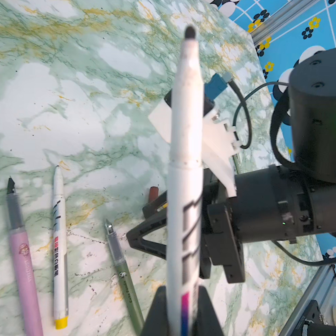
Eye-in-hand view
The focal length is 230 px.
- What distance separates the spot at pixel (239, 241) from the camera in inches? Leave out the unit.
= 7.3
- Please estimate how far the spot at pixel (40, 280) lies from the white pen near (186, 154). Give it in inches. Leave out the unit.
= 7.9
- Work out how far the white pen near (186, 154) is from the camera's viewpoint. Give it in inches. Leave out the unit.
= 2.3
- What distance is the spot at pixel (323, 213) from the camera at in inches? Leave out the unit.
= 6.1
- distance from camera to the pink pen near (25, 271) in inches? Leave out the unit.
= 7.3
